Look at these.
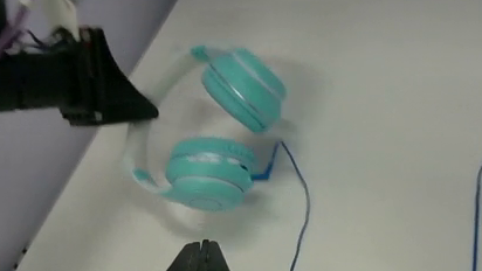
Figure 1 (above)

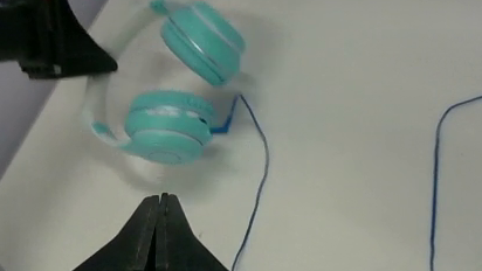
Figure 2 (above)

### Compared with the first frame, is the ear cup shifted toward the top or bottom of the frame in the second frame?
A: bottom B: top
B: top

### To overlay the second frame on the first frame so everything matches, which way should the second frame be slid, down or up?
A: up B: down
B: down

